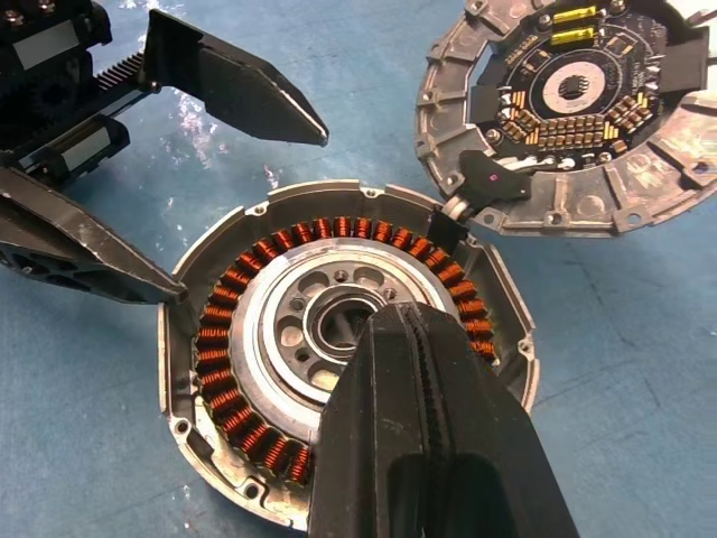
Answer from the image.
1. Distance from camera to pixel (180, 213) minus distance to pixel (682, 95): what is it?
Approximately 64 mm
2. How far is pixel (589, 285) from me, looking through this camera?
Approximately 158 mm
3. Has pixel (616, 29) got more than 300 mm of space between it and the camera?
No
4. Camera distance of pixel (505, 392)?
Approximately 68 mm
